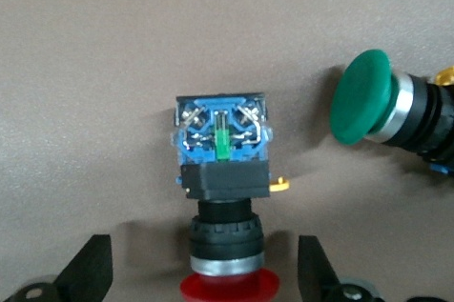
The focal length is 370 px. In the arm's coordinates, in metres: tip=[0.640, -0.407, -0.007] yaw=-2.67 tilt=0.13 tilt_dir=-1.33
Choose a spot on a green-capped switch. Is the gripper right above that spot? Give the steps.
Green-capped switch: at (416, 114)
Going straight down, the gripper lands at: (204, 262)
Offset right in the picture: about 0.079 m
Offset up in the picture: about 0.062 m
Picture right, in the arm's axes = (cos(yaw), sin(yaw)) = (cos(-2.67), sin(-2.67)) = (-0.891, -0.454)
Picture up, in the arm's axes = (-sin(yaw), cos(yaw)) = (0.454, -0.891)
Move = offset right * picture right + offset up * picture up = 0.079 * (-0.891, -0.454) + 0.062 * (0.454, -0.891) = (-0.042, -0.091) m
Goal = tip + move = (0.640, -0.407) + (-0.042, -0.091) = (0.598, -0.498) m
Distance to move = sqrt((-0.042)^2 + (-0.091)^2) = 0.100 m
Lined up (within 0.02 m)? 0.100 >= 0.02, so no
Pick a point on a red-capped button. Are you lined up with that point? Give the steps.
Red-capped button: at (223, 215)
Going straight down, the gripper lands at: (204, 262)
Offset right in the picture: about 0.009 m
Offset up in the picture: about 0.026 m
Picture right, in the arm's axes = (cos(yaw), sin(yaw)) = (cos(-2.67), sin(-2.67)) = (-0.891, -0.454)
Picture up, in the arm's axes = (-sin(yaw), cos(yaw)) = (0.454, -0.891)
Move = offset right * picture right + offset up * picture up = 0.009 * (-0.891, -0.454) + 0.026 * (0.454, -0.891) = (0.004, -0.027) m
Goal = tip + move = (0.640, -0.407) + (0.004, -0.027) = (0.644, -0.434) m
Distance to move = sqrt(0.004^2 + (-0.027)^2) = 0.027 m
Lined up (within 0.02 m)? 0.027 >= 0.02, so no
